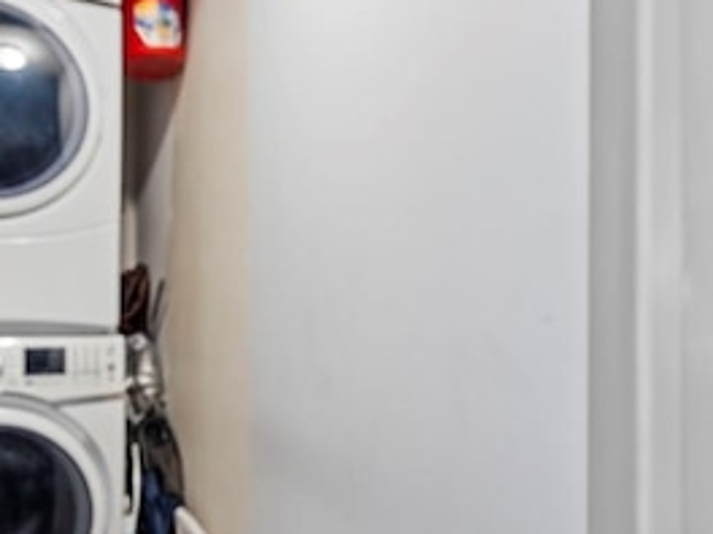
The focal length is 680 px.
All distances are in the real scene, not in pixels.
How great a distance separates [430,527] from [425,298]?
309mm

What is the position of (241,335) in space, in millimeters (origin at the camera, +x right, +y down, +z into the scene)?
(-269, 168, 1608)

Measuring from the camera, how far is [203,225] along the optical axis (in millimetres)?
1895

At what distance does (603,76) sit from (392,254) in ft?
1.39

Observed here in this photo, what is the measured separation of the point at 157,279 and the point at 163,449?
1.95ft

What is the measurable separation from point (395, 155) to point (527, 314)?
37cm

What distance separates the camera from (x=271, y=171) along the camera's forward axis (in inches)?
57.3

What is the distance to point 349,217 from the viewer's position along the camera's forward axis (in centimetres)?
114

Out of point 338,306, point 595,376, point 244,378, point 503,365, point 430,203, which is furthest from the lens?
point 244,378

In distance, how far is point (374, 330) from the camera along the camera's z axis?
3.46 feet

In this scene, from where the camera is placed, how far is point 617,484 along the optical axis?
637 mm

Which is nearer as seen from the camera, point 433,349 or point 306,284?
point 433,349

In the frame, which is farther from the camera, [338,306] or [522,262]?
[338,306]

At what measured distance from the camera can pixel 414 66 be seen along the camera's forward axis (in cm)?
97

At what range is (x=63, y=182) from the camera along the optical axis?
1.82 metres

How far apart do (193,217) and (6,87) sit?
0.57 metres

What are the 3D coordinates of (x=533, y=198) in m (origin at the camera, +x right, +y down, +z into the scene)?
(0.19, -0.07, 0.74)

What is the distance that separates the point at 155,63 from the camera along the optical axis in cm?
206

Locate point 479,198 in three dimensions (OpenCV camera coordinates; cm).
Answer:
(15, -8, 83)

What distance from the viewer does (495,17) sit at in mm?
810

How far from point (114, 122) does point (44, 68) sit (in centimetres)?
21

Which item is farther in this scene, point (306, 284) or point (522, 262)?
point (306, 284)

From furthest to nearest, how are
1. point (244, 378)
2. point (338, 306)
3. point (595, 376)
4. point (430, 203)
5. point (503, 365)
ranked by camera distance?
point (244, 378) → point (338, 306) → point (430, 203) → point (503, 365) → point (595, 376)
